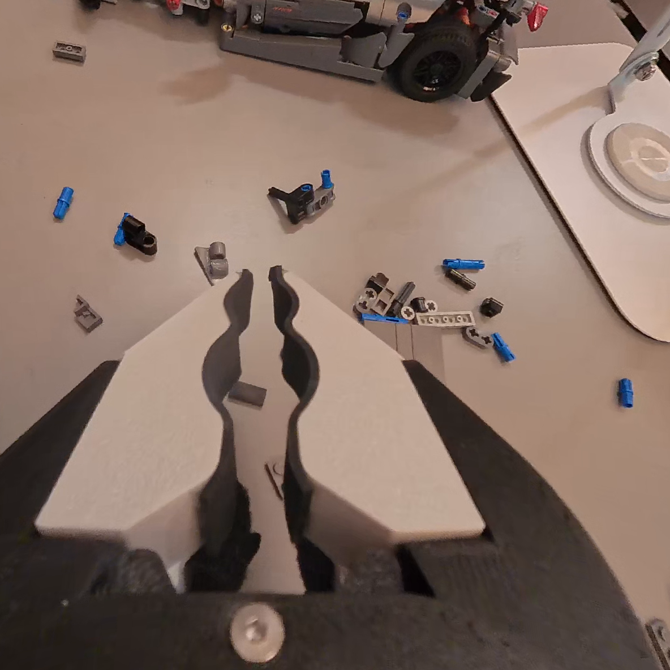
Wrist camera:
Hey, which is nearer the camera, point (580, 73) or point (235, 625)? Point (235, 625) sits closer.
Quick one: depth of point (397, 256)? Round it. I'd say 10 in.
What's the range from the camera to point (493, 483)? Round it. It's roughly 3 in from the lens.
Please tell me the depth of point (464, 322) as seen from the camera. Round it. About 10 in.
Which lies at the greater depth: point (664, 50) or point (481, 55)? Point (664, 50) is more distant.
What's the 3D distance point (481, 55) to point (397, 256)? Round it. It comes to 5 in.
